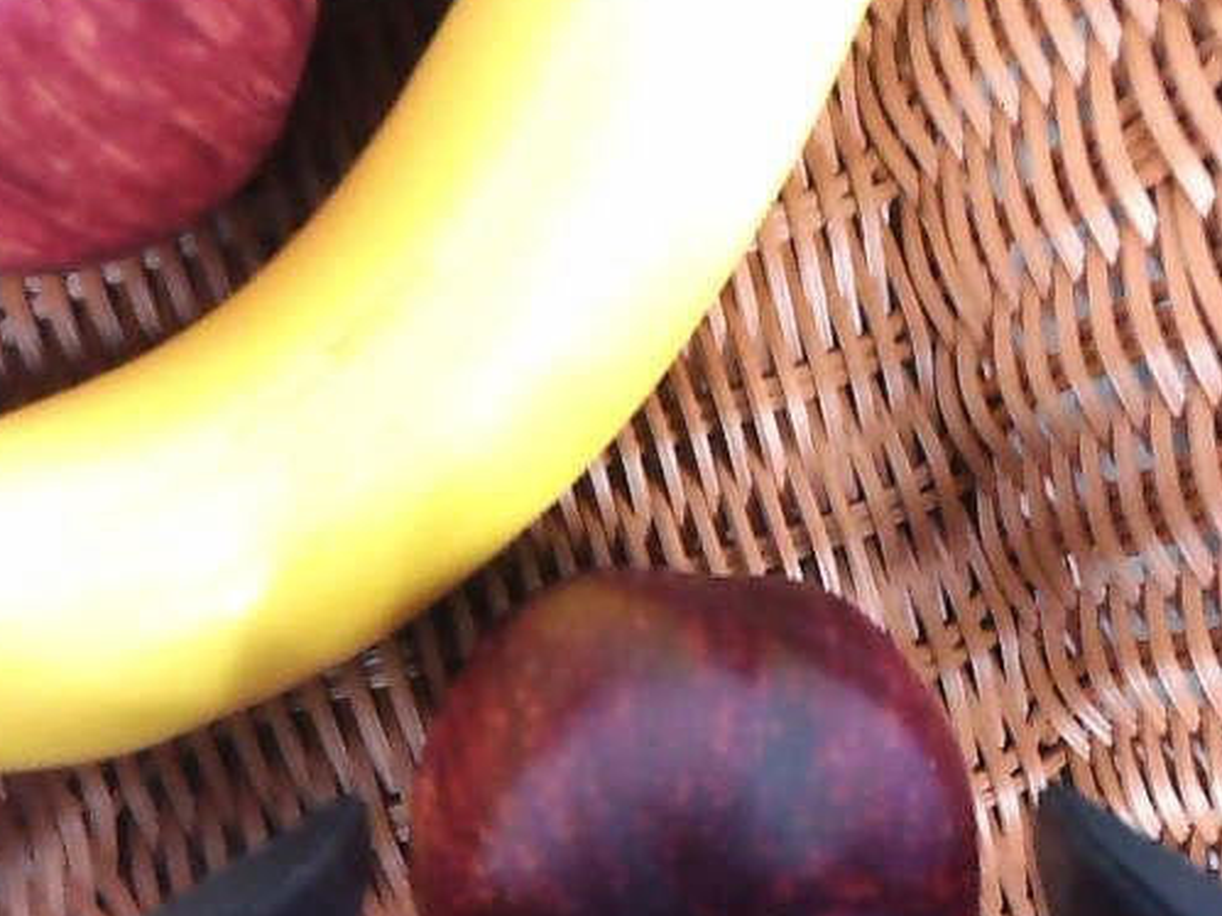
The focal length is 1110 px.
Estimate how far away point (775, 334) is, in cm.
16.8
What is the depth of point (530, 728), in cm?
10.5
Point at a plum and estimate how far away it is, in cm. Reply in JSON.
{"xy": [694, 853], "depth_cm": 9.8}
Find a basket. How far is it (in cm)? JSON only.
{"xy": [1130, 454], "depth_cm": 14.4}
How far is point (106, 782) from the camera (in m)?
0.151
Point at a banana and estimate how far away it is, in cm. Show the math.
Pixel: (373, 380)
Endpoints: (294, 241), (533, 521)
Apparent size = √((533 - 294)² + (521 - 241)²) = 368 px
Actual size ≈ 4.1 cm
Distance = focal length · actual size / apparent size = 1110 · 4.1 / 368 = 12.4 cm
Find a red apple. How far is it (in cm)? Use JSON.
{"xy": [89, 89], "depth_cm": 10.3}
